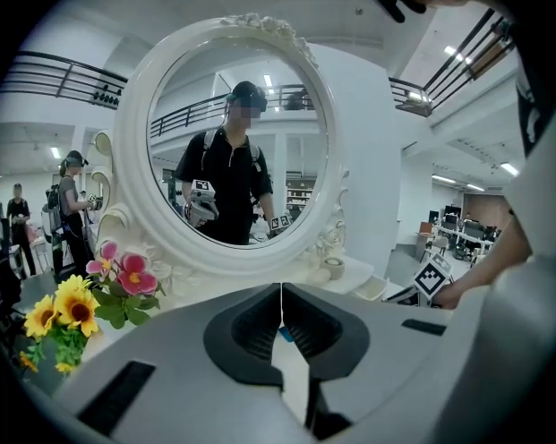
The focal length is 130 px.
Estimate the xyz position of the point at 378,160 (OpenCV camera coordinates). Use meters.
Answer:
(0.526, -0.322, 0.573)

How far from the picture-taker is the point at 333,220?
417mm

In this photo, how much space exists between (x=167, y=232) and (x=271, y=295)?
0.196m

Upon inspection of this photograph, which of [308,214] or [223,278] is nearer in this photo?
[223,278]

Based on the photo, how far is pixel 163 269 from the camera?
193mm

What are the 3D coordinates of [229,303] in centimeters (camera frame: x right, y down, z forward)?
(-3.0, 5.1, 7.5)

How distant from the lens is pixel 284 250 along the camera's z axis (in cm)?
32.0

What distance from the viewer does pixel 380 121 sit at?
0.532 metres

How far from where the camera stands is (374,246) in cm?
64.8

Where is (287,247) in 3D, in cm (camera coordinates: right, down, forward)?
(2.4, 6.3, 32.5)

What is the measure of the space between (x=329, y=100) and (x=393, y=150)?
1.799 ft

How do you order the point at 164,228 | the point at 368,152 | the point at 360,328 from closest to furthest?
the point at 360,328, the point at 164,228, the point at 368,152

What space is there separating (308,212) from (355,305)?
32.6cm

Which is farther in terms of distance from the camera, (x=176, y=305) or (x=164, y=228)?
(x=176, y=305)

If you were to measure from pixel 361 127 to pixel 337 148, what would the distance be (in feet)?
1.349

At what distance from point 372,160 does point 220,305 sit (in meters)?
0.811

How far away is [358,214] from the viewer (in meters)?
0.619

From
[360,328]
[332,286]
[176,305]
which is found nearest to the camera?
[360,328]

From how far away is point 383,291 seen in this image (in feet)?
1.035

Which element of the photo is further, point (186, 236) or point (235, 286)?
point (235, 286)

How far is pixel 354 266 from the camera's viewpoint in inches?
16.65

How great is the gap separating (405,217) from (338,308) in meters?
4.341

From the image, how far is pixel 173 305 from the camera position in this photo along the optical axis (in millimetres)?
203
